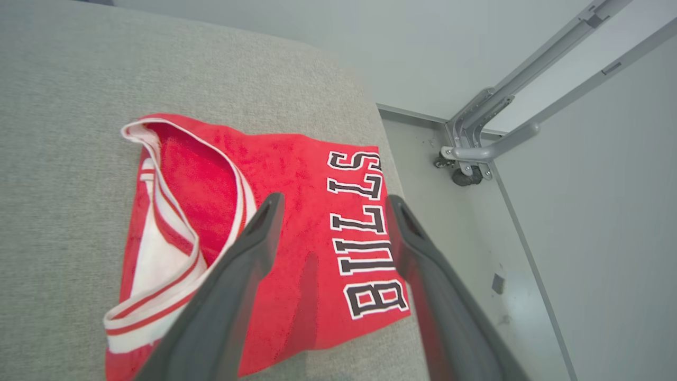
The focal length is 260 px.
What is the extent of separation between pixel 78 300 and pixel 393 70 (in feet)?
2.34

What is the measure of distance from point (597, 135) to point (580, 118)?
0.06m

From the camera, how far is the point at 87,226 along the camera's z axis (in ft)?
0.53

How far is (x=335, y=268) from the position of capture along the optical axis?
7.29 inches

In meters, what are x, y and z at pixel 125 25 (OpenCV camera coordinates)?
(-0.216, -0.165, 0.254)

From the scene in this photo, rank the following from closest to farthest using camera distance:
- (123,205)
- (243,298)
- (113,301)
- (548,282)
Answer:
(243,298) < (113,301) < (123,205) < (548,282)

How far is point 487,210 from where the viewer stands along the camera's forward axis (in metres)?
0.76

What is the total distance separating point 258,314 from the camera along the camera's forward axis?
6.14 inches

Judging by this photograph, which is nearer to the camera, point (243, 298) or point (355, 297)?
point (243, 298)

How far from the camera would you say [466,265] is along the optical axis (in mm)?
651

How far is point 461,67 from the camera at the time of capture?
0.68m

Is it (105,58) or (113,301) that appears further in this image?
(105,58)

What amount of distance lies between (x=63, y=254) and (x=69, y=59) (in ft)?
0.57

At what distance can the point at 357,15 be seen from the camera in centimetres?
54.8

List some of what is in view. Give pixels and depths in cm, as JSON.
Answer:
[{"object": "pale floor", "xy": [466, 238], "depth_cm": 68.7}, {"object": "garment", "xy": [296, 170], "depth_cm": 21.0}, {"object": "caster", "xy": [462, 178], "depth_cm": 75.4}]

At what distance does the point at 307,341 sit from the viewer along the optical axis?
0.16 m

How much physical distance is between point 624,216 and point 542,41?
0.45 metres

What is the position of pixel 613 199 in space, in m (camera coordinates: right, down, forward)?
(0.579, 0.027, 0.515)
